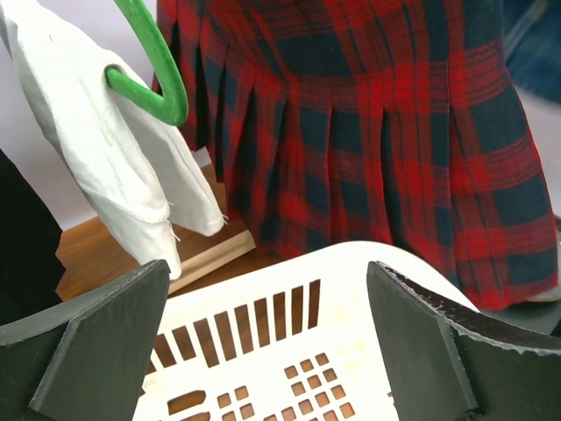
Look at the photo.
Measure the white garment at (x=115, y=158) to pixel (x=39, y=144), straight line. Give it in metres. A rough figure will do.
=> 0.40
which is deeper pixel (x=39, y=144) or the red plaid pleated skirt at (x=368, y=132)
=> pixel (x=39, y=144)
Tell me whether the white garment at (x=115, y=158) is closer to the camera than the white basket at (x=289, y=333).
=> Yes.
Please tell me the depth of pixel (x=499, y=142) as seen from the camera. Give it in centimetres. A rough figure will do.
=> 30
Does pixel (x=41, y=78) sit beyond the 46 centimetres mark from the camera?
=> No.
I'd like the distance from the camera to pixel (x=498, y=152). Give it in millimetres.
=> 306
